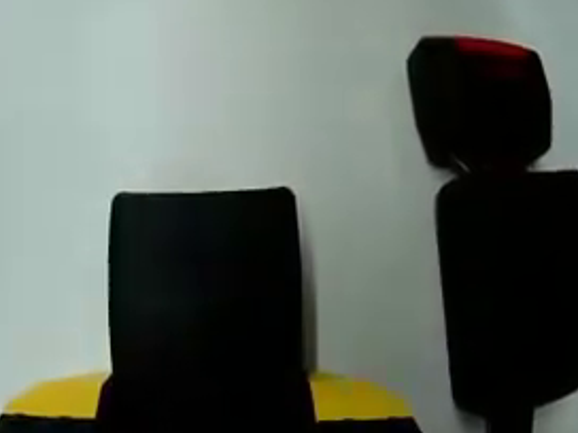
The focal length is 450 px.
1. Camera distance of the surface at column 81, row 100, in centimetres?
15 cm
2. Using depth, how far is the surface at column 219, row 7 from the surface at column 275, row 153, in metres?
0.07 m
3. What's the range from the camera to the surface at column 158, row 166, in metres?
0.15 m
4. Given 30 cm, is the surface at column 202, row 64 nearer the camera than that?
yes
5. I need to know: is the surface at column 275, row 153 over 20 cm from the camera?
no
